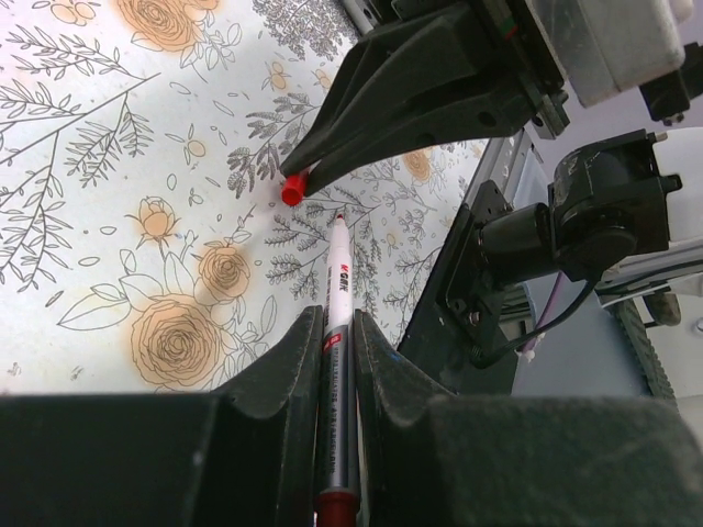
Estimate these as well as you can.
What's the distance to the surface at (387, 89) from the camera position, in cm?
17.9cm
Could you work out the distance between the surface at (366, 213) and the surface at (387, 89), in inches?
4.9in
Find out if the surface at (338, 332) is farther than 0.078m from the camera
Yes
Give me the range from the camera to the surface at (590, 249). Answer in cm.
30.7cm
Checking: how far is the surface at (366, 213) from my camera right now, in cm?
29.8cm
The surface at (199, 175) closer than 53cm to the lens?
Yes
